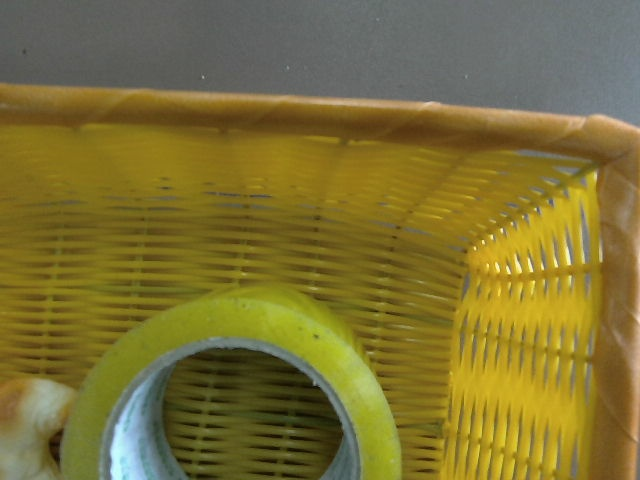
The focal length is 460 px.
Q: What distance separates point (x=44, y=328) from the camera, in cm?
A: Close to 19.5 centimetres.
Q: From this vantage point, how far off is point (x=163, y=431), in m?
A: Roughly 0.191 metres from the viewpoint.
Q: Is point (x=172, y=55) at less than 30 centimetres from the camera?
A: Yes
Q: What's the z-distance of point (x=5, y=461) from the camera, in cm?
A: I'd say 16.4 centimetres.
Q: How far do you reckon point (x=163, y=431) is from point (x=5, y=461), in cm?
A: About 5.5 centimetres.
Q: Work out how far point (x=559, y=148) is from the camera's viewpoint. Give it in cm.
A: Point (x=559, y=148) sits about 14.3 centimetres away.
